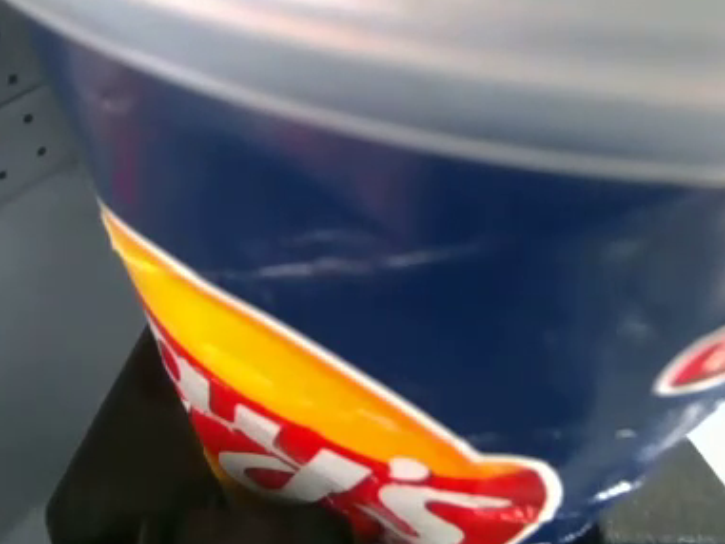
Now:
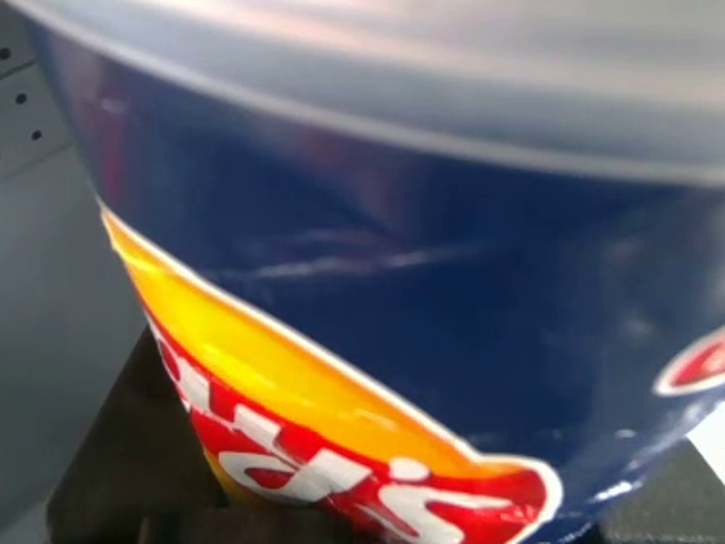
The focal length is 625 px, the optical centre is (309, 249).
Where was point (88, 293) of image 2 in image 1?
[16, 354]
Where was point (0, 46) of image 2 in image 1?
out of view
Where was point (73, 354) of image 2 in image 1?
[2, 416]
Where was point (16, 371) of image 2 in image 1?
out of view
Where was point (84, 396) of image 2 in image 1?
[14, 457]
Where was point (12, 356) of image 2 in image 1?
out of view
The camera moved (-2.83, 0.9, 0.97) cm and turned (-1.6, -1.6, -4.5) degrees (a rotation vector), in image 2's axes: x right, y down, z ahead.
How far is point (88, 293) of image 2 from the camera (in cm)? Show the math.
Match in image 1: (16, 354)
Lens distortion: small
Corrected for the turn = (16, 354) rotated by (1.6, 1.6, 4.5) degrees = (32, 313)
Shift in x = 32 - 88 = -56 px
Pixels from centre = 32 - 309 = -277 px
Depth = (focal length * move right - pixels from centre * move ahead) / shift = (625 * (-2.83) - (-277) * 0.97) / (-56) = (-1768.75 - (-268.69)) / (-56) = -1500.06 / (-56) = 26.8 cm
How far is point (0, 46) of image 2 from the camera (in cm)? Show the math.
Match in image 1: out of view, so can't triangulate
Depth ~ 25.1 cm
